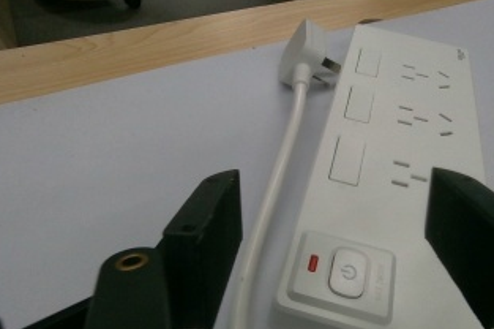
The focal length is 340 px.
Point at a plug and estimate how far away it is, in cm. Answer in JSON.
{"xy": [303, 56], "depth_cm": 21.5}
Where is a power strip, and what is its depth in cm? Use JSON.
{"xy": [368, 298], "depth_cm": 12.5}
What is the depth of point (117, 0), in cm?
155.4
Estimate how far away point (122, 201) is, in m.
0.170
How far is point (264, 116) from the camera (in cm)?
21.8
